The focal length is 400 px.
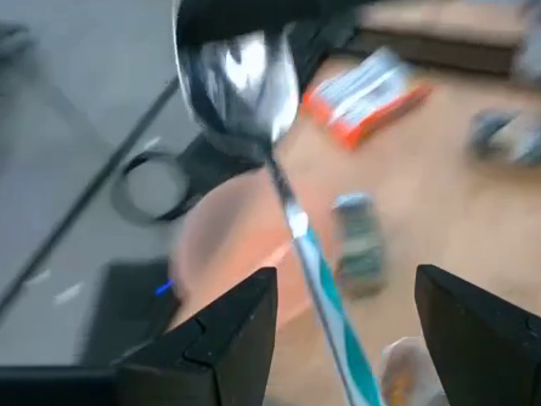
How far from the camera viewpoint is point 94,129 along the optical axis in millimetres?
2049

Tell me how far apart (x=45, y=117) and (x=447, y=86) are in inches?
86.87

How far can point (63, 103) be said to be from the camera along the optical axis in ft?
7.286

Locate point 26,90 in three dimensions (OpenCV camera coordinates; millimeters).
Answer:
(-1384, -640, 2373)

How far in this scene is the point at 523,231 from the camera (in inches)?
15.97

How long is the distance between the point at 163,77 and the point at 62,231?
3.088 feet

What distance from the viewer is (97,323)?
87.2 centimetres

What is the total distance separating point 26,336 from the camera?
1492 mm

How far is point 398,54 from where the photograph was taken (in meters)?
0.574

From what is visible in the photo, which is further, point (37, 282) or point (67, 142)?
point (67, 142)

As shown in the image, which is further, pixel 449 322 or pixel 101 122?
pixel 101 122

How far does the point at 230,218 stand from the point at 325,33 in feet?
1.174

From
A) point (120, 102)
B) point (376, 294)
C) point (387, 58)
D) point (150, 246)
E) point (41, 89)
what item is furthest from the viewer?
point (41, 89)

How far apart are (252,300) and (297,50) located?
0.612 m

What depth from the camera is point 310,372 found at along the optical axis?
15.19 inches

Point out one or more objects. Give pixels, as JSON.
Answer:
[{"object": "teal handle", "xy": [330, 308]}]

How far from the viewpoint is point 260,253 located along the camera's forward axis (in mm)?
466

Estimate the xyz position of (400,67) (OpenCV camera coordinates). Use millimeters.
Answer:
(195, -203, 576)
